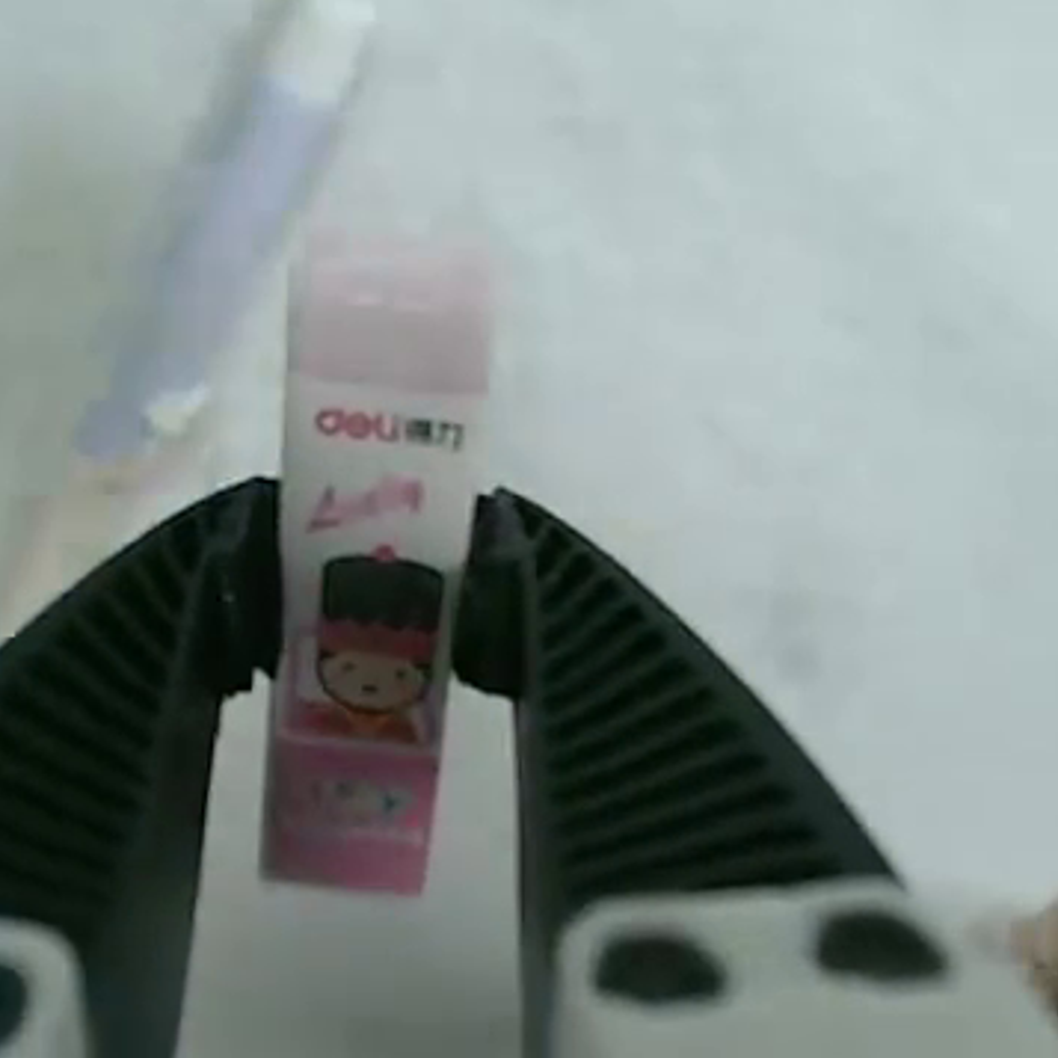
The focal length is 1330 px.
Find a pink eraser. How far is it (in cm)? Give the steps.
Location: (398, 487)
Edges: (282, 560), (460, 571)
Size in pixels = √((460 - 282)² + (571 - 560)²) = 178 px
Physical size ≈ 1.7 cm
Depth = focal length · physical size / size in pixels = 1330 · 1.7 / 178 = 12.7 cm
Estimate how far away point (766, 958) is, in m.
0.076
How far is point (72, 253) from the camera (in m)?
0.200
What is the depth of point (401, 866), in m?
0.140
